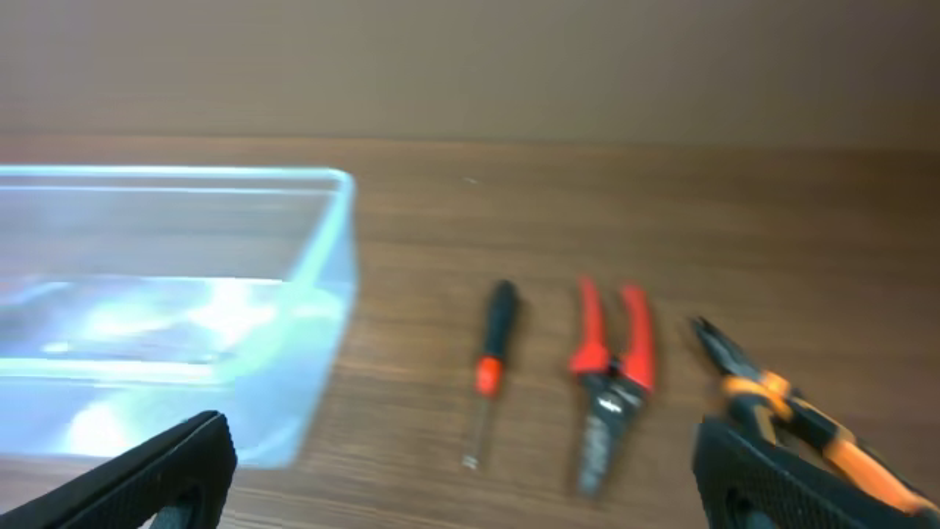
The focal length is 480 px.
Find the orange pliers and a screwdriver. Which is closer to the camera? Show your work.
Orange pliers: at (614, 379), depth ≈ 30.0 cm
Screwdriver: at (501, 310), depth ≈ 34.9 cm
Compare the depths: 30.0 < 34.9
Closer: orange pliers
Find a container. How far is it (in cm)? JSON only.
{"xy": [181, 274], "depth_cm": 40.3}
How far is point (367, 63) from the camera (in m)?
0.577
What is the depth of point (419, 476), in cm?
25.9
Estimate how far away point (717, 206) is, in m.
0.476
